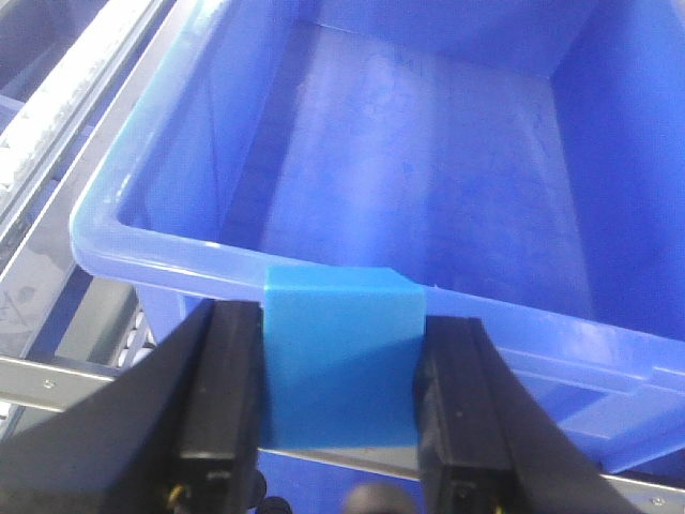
Q: Could you tell me whether the blue block at <344, 327> would fit into a gap 1 cm wide?
A: no
Q: Camera distance of the blue bin at <484, 149>? Report lengths in centimetres.
A: 53.1 cm
Q: Give an estimate of the distance between the blue block at <344, 327> and the blue bin at <484, 149>. Report lengths in centimetres.
A: 46.5 cm
